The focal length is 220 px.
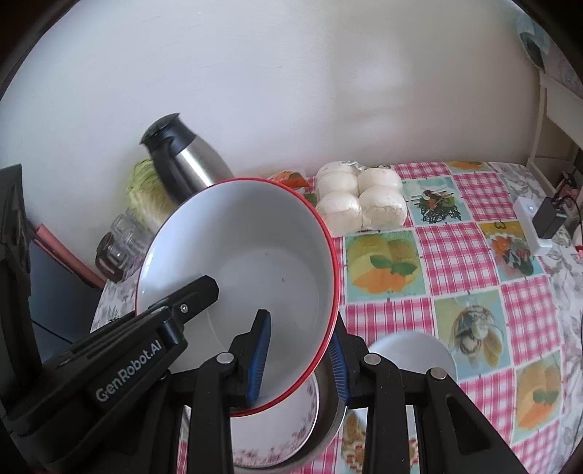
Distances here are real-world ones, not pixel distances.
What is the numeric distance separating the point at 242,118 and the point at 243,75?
0.332 feet

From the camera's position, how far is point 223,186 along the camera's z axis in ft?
0.384

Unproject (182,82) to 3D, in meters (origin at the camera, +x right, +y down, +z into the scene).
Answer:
(-0.238, -0.366, 0.318)

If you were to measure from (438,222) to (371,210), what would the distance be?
133 millimetres

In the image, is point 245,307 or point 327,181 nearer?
point 245,307

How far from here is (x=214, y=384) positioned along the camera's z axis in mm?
62

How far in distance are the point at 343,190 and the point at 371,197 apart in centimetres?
4.8

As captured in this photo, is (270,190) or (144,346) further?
(270,190)

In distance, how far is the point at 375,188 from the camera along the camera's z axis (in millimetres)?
306

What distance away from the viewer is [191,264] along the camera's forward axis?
0.462 ft

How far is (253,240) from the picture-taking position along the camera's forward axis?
14.8cm

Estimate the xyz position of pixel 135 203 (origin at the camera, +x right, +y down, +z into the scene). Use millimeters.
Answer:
(-327, -110, 364)

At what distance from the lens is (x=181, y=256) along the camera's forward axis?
0.443ft

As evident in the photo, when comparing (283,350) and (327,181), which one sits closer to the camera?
(283,350)

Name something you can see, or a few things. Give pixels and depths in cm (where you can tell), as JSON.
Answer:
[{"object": "bowl", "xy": [247, 263], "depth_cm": 15.4}, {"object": "white charger box", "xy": [528, 216]}, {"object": "round white plate", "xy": [415, 353], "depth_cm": 20.4}, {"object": "basin", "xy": [329, 427], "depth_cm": 17.3}]

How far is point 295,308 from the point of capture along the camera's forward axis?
0.447 feet

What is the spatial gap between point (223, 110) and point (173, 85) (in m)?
0.139

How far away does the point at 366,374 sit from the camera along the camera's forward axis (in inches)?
2.80
